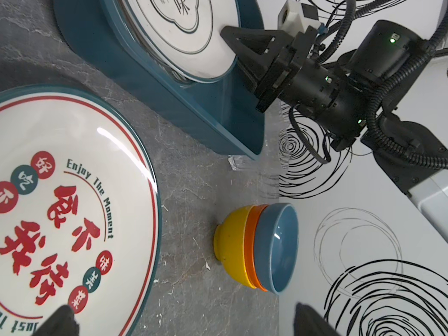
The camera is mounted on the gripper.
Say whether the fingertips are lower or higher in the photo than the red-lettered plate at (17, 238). In the photo, the fingertips appear lower than the red-lettered plate at (17, 238).
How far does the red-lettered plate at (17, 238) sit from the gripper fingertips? The red-lettered plate at (17, 238) sits 140 millimetres from the gripper's fingertips.
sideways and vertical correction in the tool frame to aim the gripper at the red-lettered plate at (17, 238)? The alignment correction needed for the red-lettered plate at (17, 238) in gripper coordinates is 106 millimetres left and 41 millimetres down.
